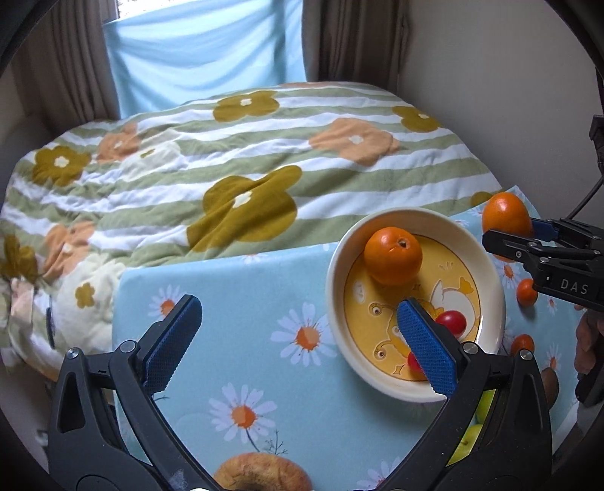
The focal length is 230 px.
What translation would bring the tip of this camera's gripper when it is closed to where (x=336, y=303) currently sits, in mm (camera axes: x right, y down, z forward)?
(30, 25, 54)

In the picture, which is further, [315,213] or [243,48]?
[243,48]

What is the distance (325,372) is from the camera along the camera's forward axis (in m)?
0.175

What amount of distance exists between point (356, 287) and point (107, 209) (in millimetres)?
746

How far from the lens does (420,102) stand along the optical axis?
1.001m

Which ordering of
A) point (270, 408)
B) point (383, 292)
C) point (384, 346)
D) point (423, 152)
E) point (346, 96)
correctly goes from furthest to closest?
1. point (346, 96)
2. point (423, 152)
3. point (383, 292)
4. point (384, 346)
5. point (270, 408)

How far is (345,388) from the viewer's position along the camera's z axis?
0.165 metres

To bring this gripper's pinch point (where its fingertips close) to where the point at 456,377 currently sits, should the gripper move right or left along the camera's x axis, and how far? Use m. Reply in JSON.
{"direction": "right", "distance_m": 0.054}

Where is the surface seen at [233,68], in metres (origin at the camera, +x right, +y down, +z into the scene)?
(-0.378, -0.906, 1.031)

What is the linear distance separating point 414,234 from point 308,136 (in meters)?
0.555

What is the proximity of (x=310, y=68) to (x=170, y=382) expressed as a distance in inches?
55.68

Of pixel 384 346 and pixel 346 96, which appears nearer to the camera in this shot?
pixel 384 346

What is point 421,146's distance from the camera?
26.32 inches

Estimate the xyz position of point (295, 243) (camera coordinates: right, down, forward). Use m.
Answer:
(-0.010, 0.026, 0.463)

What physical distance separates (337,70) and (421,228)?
122.4cm

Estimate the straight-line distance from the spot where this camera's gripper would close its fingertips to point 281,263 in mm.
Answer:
110

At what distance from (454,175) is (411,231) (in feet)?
1.639

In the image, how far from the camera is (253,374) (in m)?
0.172

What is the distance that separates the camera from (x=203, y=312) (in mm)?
205

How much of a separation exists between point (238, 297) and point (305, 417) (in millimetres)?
131

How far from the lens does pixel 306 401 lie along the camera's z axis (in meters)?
0.159

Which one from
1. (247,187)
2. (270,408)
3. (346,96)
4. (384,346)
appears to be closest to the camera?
(270,408)

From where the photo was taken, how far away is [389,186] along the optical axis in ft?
1.881

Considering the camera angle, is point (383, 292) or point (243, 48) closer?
point (383, 292)

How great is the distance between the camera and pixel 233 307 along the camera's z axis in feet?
0.689

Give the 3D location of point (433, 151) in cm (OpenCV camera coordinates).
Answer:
(43.9, -26.1, 64.5)

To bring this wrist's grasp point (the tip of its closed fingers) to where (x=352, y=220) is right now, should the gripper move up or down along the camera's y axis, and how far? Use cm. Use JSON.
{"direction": "up", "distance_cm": 5.7}
